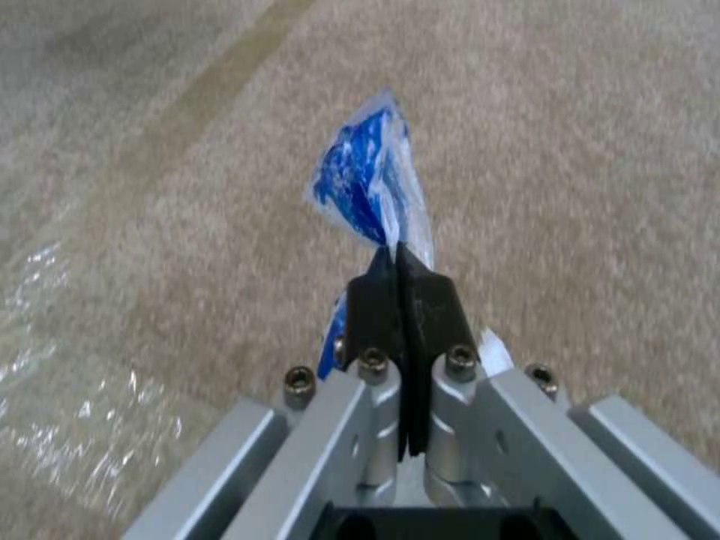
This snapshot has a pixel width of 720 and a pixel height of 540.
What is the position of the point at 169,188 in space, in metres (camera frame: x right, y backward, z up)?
(-0.123, -0.234, 0.039)

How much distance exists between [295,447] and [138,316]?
154mm

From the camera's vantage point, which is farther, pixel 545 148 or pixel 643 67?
pixel 643 67

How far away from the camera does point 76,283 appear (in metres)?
0.194

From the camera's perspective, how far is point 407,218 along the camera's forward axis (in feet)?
0.471

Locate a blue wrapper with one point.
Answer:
[365, 179]

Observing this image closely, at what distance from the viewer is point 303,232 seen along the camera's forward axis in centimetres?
21.5

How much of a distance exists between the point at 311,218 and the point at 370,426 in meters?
0.148

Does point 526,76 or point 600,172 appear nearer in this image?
point 600,172

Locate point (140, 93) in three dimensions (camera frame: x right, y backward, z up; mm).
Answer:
(-175, -289, 105)

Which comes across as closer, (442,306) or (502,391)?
(502,391)

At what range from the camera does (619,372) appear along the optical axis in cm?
17.1

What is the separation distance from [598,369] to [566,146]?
0.457 feet

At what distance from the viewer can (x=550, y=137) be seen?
0.873ft

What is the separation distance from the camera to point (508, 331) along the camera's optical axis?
0.596 feet

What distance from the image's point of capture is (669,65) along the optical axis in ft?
1.053

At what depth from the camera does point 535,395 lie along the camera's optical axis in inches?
2.92

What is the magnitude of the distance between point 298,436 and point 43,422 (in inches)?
6.07
